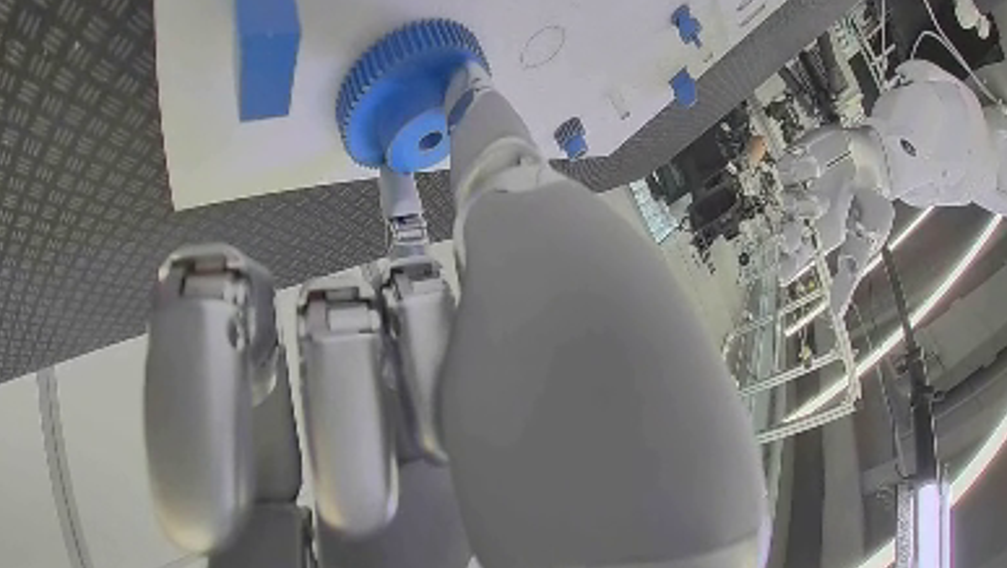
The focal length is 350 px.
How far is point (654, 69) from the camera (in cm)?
24.2
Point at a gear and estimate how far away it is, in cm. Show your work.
Location: (415, 89)
Edges: (371, 167), (437, 19)
Apparent size = √((437 − 371)² + (167 − 19)²) = 162 px
Physical size ≈ 5.2 cm
Depth = focal length × physical size / apparent size = 350 × 5.2 / 162 = 11.2 cm
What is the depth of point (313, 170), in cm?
14.5
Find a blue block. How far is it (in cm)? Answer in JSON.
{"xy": [269, 35], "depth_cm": 5.5}
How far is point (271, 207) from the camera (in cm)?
15.9
